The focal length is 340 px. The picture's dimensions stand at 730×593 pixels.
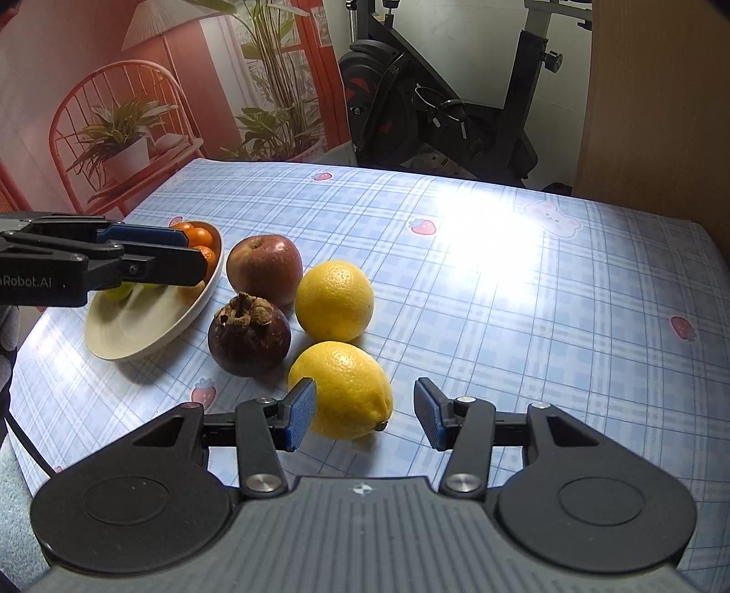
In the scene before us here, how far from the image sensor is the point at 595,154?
1.154ft

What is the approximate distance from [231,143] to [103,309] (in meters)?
0.755

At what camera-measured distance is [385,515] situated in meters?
0.049

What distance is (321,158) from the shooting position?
1.118m

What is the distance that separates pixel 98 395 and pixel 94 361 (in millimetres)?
51

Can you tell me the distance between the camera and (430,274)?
28.6 cm

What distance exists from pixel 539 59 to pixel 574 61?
272mm

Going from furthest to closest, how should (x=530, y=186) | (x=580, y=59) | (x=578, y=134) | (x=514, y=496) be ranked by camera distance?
(x=530, y=186)
(x=578, y=134)
(x=580, y=59)
(x=514, y=496)

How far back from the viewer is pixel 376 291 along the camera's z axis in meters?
0.285

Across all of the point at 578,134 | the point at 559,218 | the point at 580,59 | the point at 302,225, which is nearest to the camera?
the point at 559,218

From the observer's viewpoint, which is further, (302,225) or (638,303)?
(302,225)

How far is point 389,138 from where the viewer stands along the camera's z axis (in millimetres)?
1118

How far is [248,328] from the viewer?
218 mm

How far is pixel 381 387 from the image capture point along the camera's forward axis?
0.181 meters

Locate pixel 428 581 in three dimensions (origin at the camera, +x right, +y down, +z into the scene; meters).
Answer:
(0.009, 0.038, 0.035)

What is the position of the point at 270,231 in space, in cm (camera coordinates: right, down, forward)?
(-10.1, -7.9, 37.1)

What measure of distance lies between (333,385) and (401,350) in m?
0.084

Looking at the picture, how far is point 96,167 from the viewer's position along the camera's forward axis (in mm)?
664

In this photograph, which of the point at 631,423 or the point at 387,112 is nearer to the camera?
the point at 631,423

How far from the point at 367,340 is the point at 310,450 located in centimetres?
9.2

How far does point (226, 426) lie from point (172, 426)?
0.050 ft

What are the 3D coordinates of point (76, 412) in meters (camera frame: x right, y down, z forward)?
(-0.299, 0.116, 0.254)

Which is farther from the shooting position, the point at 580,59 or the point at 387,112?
the point at 387,112
